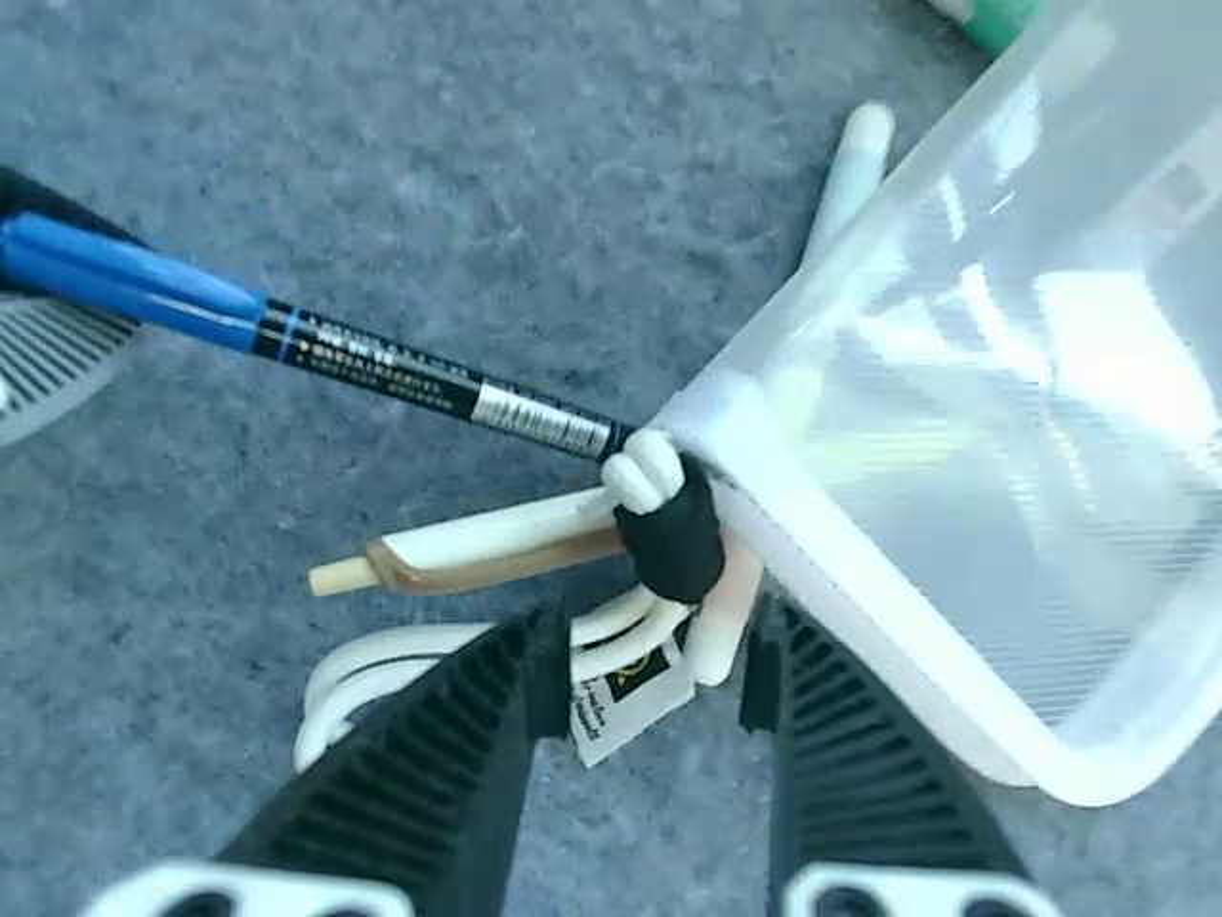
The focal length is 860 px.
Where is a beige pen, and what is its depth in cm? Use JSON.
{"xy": [480, 554], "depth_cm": 15.3}
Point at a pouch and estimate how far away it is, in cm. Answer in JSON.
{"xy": [993, 440], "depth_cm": 19.9}
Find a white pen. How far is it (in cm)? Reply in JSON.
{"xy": [850, 172], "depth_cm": 20.1}
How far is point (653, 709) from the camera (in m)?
0.183
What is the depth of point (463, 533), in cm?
15.3
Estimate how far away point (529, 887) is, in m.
0.175
